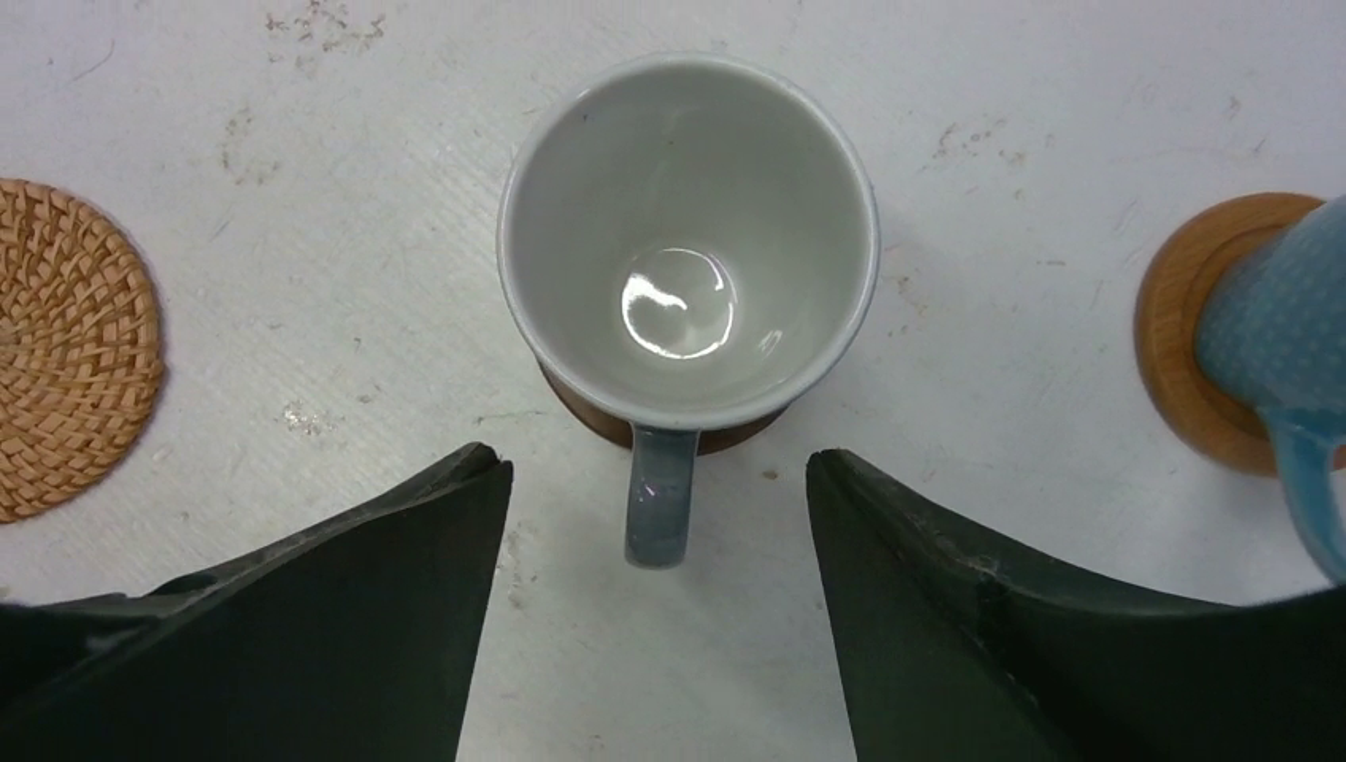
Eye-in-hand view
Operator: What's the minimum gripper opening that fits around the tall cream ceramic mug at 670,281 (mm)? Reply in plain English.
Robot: The true width of the tall cream ceramic mug at 670,281 is 70 mm.
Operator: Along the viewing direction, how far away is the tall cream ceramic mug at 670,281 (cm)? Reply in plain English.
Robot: The depth of the tall cream ceramic mug at 670,281 is 20.9 cm.
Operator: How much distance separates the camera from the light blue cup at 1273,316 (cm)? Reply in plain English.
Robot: The distance between the lens and the light blue cup at 1273,316 is 17.8 cm.
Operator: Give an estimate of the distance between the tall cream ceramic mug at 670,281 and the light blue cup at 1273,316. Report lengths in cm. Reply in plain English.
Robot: The distance separating the tall cream ceramic mug at 670,281 and the light blue cup at 1273,316 is roughly 16.1 cm.
